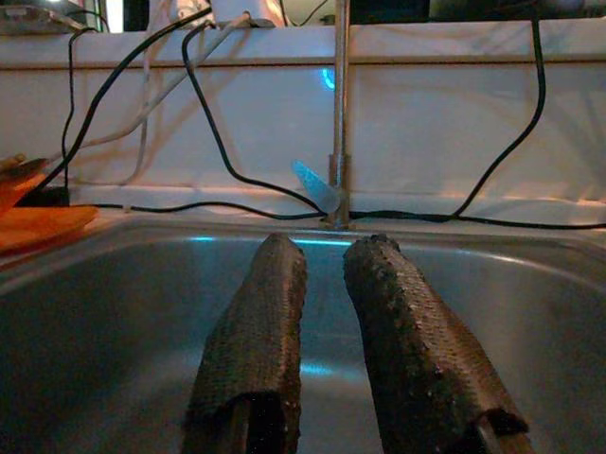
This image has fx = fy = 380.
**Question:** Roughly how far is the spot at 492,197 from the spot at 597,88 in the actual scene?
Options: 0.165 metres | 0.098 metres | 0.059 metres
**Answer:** 0.165 metres

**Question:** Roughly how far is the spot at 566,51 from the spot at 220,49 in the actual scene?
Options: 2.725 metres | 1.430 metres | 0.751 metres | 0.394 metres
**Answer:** 0.394 metres

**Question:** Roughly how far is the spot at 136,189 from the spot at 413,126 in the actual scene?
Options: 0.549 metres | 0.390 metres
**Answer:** 0.390 metres

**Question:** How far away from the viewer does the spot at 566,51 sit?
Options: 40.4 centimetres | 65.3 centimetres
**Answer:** 40.4 centimetres

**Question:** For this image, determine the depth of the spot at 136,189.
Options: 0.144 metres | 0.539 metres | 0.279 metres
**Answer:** 0.539 metres

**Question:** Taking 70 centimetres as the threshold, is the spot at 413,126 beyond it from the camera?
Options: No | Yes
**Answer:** No

